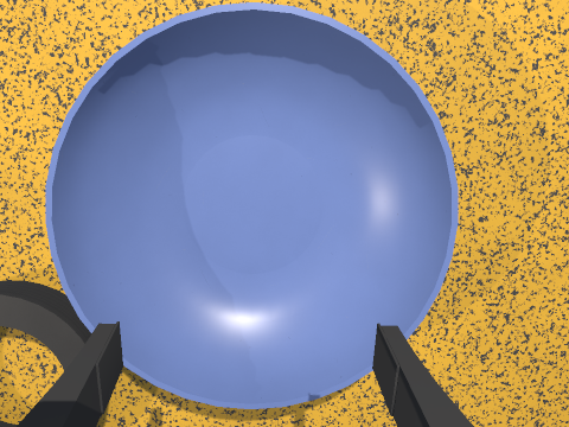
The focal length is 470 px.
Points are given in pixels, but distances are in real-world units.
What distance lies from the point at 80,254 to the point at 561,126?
0.27 m

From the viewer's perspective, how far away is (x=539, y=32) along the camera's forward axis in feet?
0.86

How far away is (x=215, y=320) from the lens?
26.6 centimetres

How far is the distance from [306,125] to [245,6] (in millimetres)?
73

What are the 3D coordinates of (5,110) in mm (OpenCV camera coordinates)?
(-152, -56, 250)

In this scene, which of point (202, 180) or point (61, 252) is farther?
point (202, 180)

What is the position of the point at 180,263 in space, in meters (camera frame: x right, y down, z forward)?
(-0.059, 0.029, 0.266)

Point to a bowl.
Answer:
[251, 204]

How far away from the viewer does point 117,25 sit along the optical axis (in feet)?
0.81

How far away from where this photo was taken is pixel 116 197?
0.807ft

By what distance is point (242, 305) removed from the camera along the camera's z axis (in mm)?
271

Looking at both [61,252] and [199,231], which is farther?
[199,231]

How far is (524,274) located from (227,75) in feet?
0.67

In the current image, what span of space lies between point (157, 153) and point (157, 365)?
0.365 ft

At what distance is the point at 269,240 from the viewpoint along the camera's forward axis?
0.880 feet

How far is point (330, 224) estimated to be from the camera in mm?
268

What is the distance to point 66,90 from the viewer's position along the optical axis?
0.25 metres
